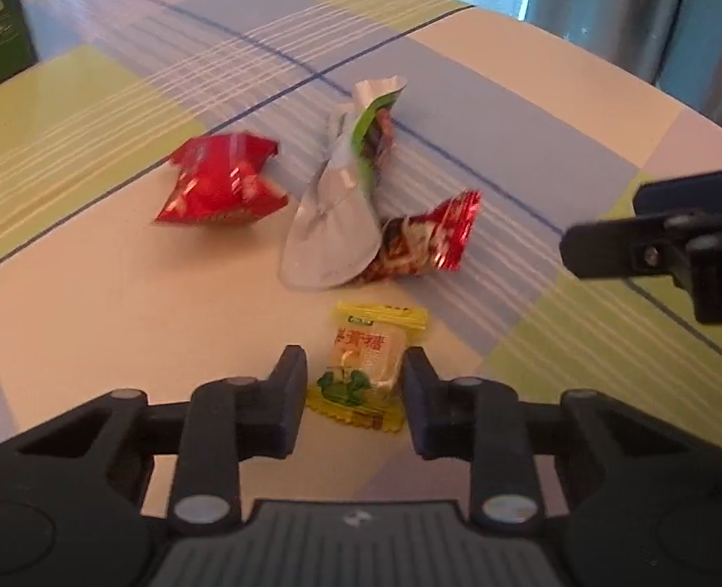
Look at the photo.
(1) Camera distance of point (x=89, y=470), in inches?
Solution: 2.6 inches
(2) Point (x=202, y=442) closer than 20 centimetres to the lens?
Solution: yes
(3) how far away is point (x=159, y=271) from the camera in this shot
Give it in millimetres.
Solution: 199 millimetres
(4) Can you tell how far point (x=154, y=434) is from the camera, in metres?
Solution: 0.093 metres
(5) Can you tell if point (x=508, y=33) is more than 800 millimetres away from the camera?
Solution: no
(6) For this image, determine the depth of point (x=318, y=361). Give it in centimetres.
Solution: 18.0 centimetres
